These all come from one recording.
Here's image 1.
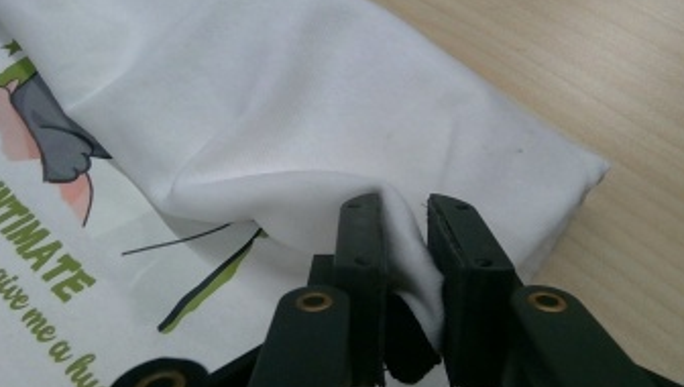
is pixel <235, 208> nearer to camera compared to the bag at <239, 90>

yes

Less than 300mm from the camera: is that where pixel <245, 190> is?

yes

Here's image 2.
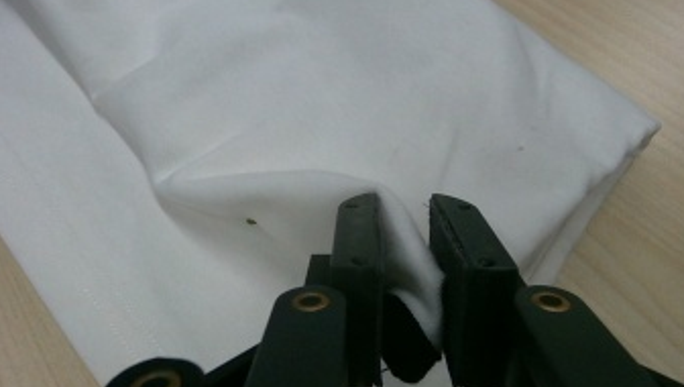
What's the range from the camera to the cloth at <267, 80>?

Relative to the camera, the cloth at <267, 80> sits at a depth of 189mm.

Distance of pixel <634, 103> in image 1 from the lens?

In camera coordinates, pixel <634, 103> in image 1 has a depth of 180mm.

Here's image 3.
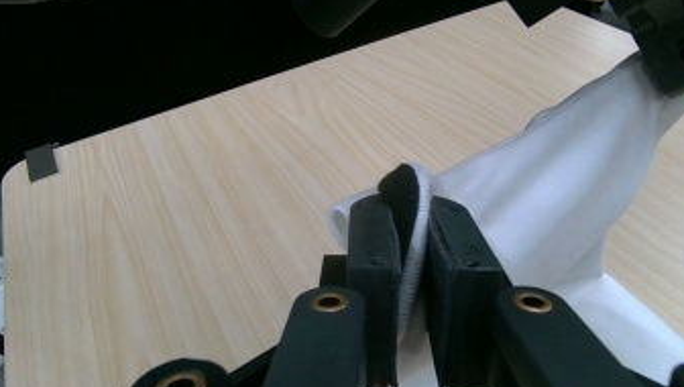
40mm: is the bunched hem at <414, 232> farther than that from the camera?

yes

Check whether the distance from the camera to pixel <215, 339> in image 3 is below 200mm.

no

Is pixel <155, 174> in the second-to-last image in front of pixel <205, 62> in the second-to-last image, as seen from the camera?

yes

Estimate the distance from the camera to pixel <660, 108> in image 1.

Pixel <660, 108> in image 1 sits 178mm from the camera.

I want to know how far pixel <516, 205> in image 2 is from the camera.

The depth at pixel <516, 205> in image 2 is 156mm.

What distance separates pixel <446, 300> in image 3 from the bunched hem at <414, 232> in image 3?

The bunched hem at <414, 232> in image 3 lies at a distance from pixel <446, 300> in image 3 of about 20mm.

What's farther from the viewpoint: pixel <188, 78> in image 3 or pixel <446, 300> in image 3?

Comparing how far pixel <188, 78> in image 3 and pixel <446, 300> in image 3 are from the camera, the farther is pixel <188, 78> in image 3.

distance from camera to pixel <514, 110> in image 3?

Seen from the camera, pixel <514, 110> in image 3 lies at a depth of 377mm.

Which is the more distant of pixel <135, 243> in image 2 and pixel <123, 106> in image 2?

Of pixel <135, 243> in image 2 and pixel <123, 106> in image 2, the more remote from the camera is pixel <123, 106> in image 2.

